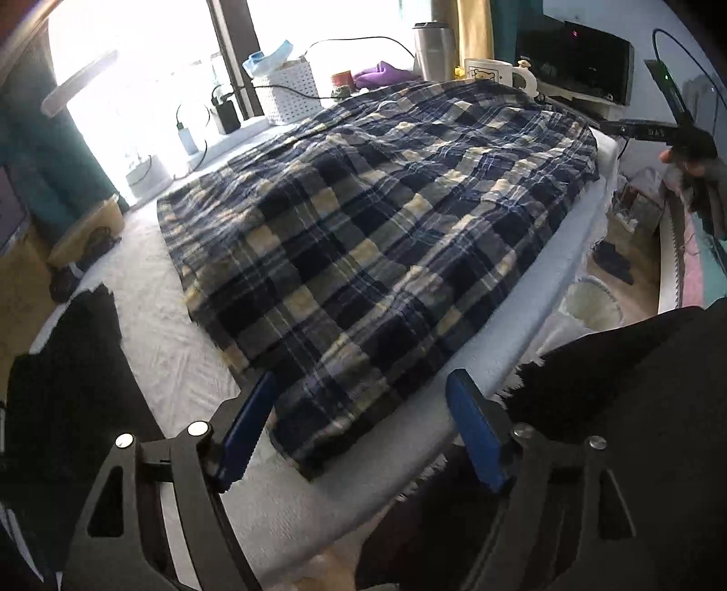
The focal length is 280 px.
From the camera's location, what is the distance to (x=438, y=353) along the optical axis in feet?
0.40

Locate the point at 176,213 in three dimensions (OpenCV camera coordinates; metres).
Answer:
(-0.222, -0.106, 0.267)

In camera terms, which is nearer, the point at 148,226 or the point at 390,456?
the point at 390,456

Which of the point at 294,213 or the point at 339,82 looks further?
the point at 339,82

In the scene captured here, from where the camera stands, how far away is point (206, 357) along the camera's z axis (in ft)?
0.47

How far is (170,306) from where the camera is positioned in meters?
0.18

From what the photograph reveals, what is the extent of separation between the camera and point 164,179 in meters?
0.39

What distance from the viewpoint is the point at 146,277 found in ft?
0.69

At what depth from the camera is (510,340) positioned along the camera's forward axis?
12.8 cm

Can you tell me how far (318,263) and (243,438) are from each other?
10.1 centimetres

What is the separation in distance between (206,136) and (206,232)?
377mm

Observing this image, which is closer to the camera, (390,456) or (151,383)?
(390,456)

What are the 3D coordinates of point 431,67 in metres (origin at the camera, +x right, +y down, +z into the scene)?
(0.140, -0.466, 0.394)

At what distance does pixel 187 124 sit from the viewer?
40.4 centimetres

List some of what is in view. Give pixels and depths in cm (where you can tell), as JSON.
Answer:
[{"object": "white textured table cover", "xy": [182, 364], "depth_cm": 14.4}, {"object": "black folded garment", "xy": [59, 387]}]

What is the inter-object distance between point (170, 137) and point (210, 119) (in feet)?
0.36

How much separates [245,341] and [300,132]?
0.34 metres

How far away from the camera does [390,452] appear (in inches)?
4.17
